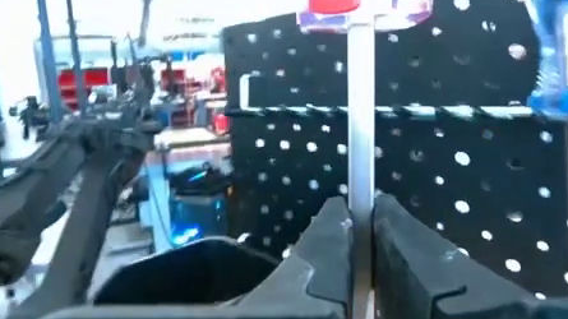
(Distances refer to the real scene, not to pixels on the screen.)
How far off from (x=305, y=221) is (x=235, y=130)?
93mm

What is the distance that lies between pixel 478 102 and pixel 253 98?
0.539 feet

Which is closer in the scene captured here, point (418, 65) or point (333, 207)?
point (333, 207)

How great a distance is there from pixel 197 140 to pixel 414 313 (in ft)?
7.33

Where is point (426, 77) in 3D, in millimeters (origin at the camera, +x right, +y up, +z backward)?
(74, 42, -207)

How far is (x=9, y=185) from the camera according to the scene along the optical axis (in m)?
0.45

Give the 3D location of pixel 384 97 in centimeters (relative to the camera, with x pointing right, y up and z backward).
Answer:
(5.7, 3.5, -22.7)

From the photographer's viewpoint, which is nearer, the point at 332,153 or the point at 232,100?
the point at 332,153

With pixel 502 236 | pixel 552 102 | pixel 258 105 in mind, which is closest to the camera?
pixel 552 102

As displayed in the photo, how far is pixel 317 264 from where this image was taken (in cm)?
7.0

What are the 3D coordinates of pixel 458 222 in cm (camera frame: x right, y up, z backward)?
(9.1, -3.3, -20.8)

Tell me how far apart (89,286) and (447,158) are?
475 millimetres

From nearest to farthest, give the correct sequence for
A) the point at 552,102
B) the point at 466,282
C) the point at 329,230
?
the point at 466,282
the point at 329,230
the point at 552,102

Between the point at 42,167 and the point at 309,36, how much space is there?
1.209 ft

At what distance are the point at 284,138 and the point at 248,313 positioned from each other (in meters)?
0.26

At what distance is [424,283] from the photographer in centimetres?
6.5

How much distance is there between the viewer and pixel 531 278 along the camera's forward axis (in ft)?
0.61

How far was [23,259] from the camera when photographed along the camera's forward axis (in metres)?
0.40

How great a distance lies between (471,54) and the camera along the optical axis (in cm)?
18.9

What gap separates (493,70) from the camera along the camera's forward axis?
0.601ft

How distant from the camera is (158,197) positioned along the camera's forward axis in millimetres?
2143

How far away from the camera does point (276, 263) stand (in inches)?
11.82

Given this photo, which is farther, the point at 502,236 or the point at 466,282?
the point at 502,236
